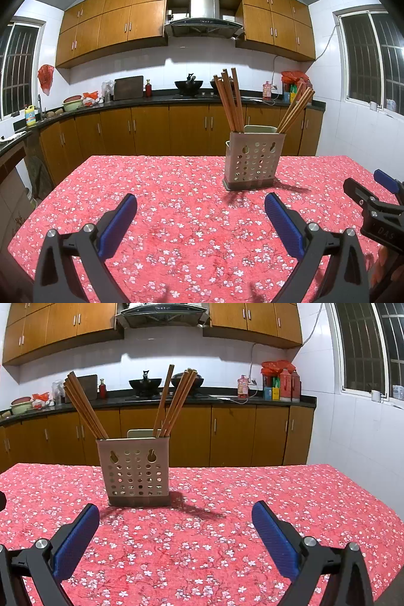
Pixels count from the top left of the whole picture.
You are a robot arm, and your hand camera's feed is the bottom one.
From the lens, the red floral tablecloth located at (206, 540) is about 268 millimeters away.
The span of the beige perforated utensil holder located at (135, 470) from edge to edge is 127 millimeters.
